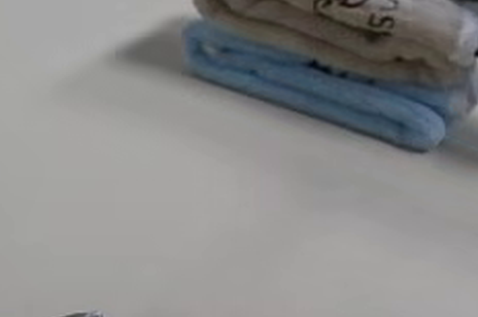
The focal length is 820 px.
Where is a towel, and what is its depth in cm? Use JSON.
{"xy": [406, 114], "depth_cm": 42.2}
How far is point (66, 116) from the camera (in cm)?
36.9
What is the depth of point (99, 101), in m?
0.391
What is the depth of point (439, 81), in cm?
42.4
